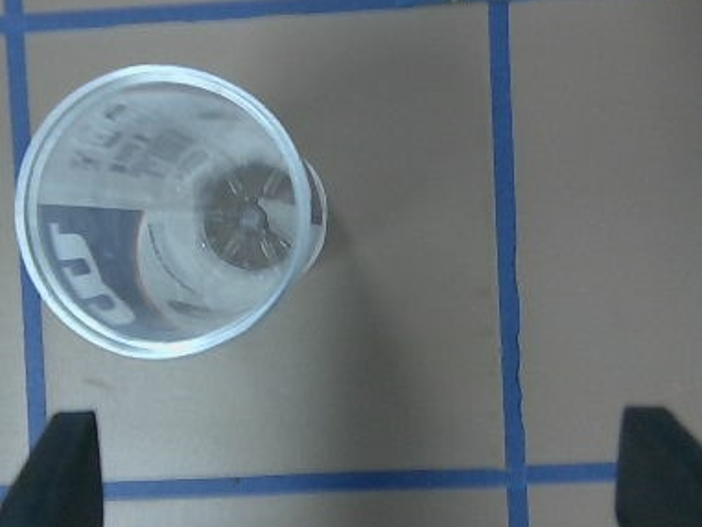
1. Quick one: depth of the point at <699, 212>? Answer in m. No need to be exact. Format: JSON
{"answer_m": 0.43}
2. Looking at this photo, what's the depth of the point at <325, 304>? Answer in m. No need to be exact. Format: JSON
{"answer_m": 0.43}
3. Need the farther of the point at <653, 496> and the point at <537, 52> from the camera. Format: JSON
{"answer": "point at <537, 52>"}
4. What depth does the camera see the point at <303, 144> at? Answer in m. No need to be exact. Format: JSON
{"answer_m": 0.43}
